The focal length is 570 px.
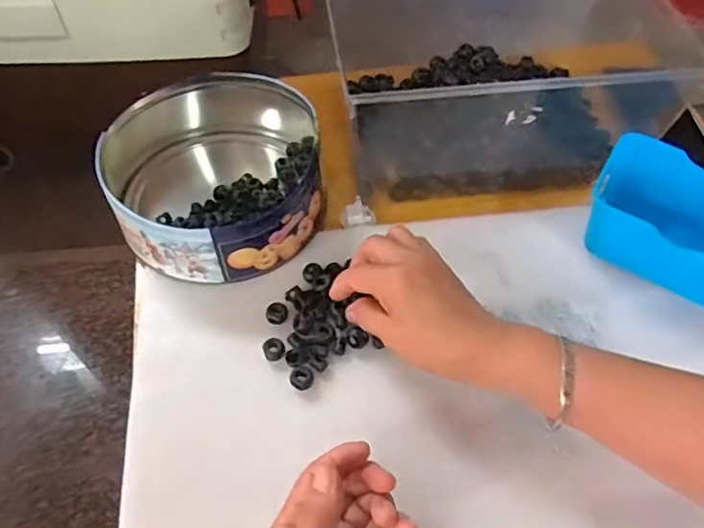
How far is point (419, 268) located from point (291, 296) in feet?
0.420

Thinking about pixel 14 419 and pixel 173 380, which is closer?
pixel 173 380

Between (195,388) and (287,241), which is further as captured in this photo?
(287,241)

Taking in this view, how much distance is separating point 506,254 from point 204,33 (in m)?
0.651

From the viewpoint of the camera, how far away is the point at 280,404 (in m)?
0.427

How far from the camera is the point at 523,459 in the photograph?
405 mm

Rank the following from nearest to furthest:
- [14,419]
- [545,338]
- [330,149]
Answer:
[545,338], [330,149], [14,419]

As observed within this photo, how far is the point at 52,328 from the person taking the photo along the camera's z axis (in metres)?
1.045

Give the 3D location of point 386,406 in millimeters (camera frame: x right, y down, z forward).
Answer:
(26, 106, 429)

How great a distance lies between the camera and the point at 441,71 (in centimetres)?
59.8

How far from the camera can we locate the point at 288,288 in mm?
481

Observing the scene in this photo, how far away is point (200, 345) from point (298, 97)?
23.7cm

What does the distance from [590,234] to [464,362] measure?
20.7 cm

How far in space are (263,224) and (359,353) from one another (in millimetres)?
140

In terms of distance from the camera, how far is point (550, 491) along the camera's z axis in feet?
1.297

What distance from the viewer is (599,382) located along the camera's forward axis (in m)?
0.340

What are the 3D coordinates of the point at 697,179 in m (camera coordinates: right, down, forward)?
(0.295, -0.072, 0.489)

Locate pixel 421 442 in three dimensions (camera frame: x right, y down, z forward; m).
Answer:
(0.050, 0.129, 0.415)

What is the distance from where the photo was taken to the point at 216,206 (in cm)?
52.5

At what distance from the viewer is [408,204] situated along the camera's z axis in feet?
1.760

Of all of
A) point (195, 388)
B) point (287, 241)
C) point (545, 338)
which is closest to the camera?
point (545, 338)

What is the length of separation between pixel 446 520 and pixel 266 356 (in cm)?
17.5

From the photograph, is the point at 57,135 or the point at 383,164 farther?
the point at 57,135
